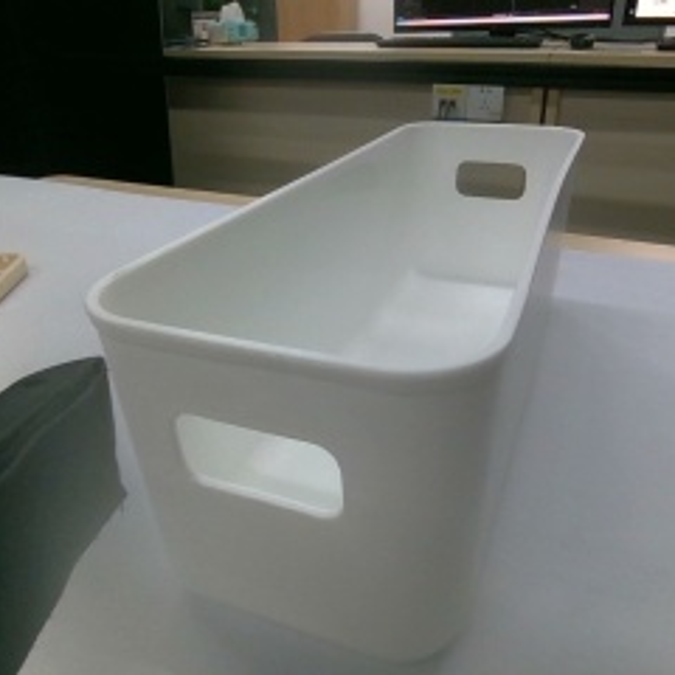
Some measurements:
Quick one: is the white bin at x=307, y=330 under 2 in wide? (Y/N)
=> N
